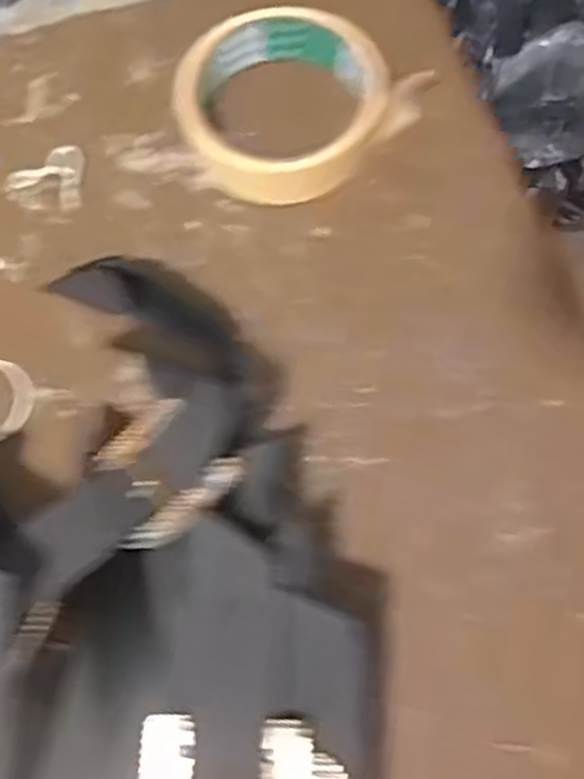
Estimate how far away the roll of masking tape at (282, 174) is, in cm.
39.0
